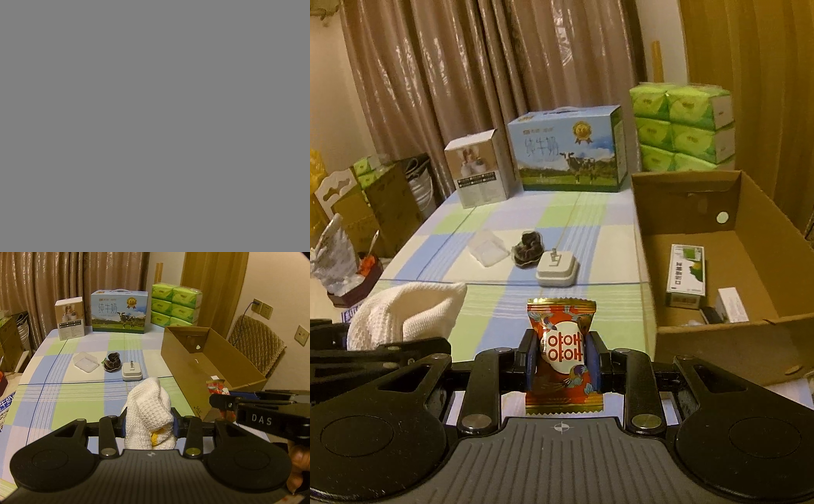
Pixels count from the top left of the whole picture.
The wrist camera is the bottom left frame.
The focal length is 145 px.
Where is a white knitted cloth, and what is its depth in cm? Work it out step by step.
Pixel: (150, 409)
Edges: (126, 414), (171, 412)
Apparent span = √((171 - 126)² + (414 - 412)²) = 45 px
Actual span ≈ 3.7 cm
Depth = focal length × actual span / apparent span = 145 × 3.7 / 45 = 11.9 cm
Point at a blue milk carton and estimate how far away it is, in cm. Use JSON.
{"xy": [120, 312], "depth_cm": 64.0}
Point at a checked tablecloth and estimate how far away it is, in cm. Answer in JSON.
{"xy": [64, 403], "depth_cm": 35.9}
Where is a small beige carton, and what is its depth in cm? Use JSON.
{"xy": [70, 318], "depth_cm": 55.8}
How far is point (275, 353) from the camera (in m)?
0.589
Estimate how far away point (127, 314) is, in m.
0.647
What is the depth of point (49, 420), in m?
0.307
